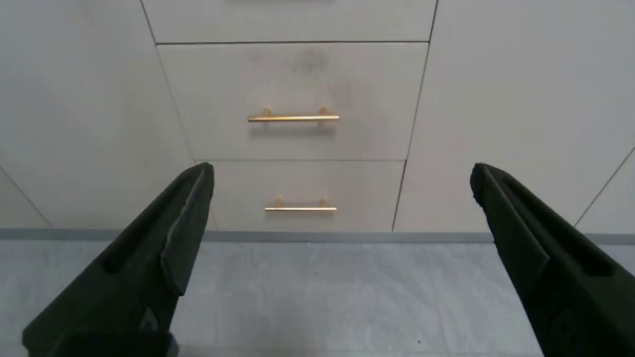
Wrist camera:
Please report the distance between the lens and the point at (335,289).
Somewhere near 789 millimetres.

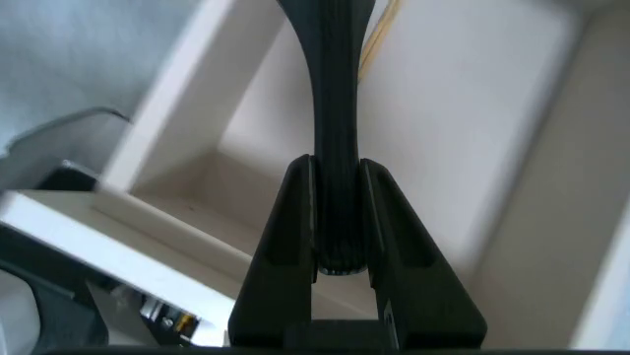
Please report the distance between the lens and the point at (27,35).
Somewhere near 783 millimetres.

